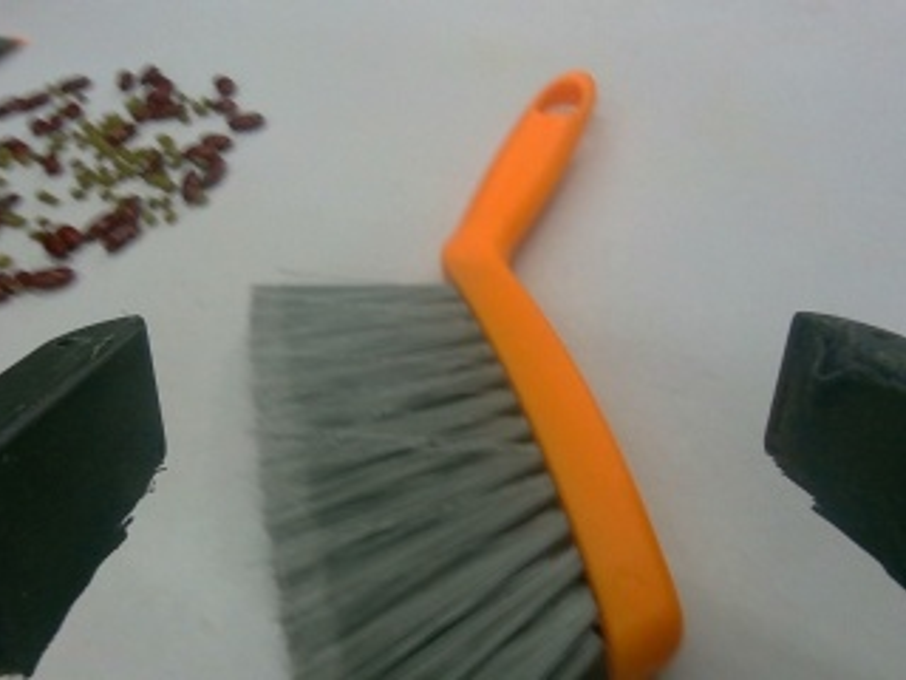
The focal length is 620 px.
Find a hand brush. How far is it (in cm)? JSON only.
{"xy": [471, 562], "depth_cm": 12.0}
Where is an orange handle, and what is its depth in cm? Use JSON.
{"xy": [629, 576], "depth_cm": 11.6}
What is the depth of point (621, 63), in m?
0.26
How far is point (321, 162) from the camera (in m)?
0.24
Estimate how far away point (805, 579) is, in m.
0.12
